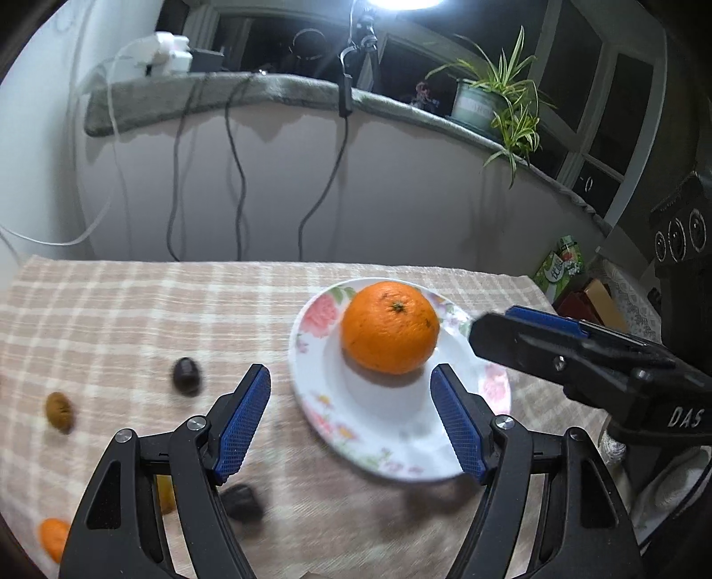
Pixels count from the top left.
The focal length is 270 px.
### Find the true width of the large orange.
about 7.0 cm

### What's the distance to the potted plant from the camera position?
about 38.8 cm

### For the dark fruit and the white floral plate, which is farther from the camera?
the white floral plate

